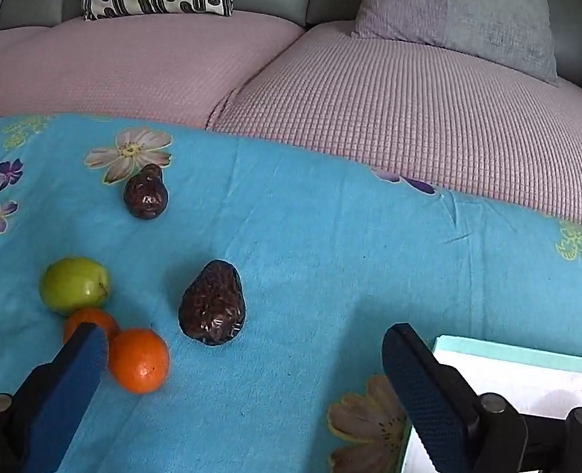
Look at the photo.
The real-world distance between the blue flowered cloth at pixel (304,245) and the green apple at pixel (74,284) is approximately 154 mm.
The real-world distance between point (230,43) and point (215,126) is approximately 257 mm.
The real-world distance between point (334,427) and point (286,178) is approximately 196 mm.
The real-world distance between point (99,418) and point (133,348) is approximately 50 mm.
